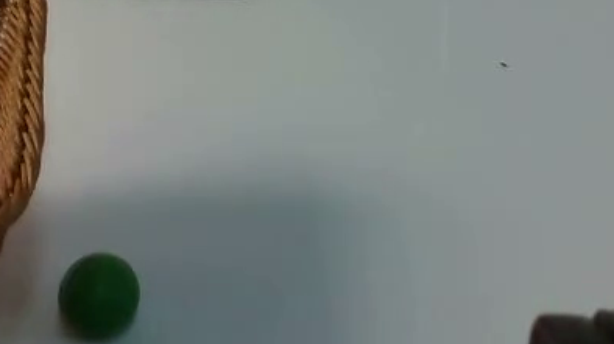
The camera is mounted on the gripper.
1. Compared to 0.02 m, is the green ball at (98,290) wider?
Yep
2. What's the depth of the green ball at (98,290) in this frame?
50.1 cm, roughly.
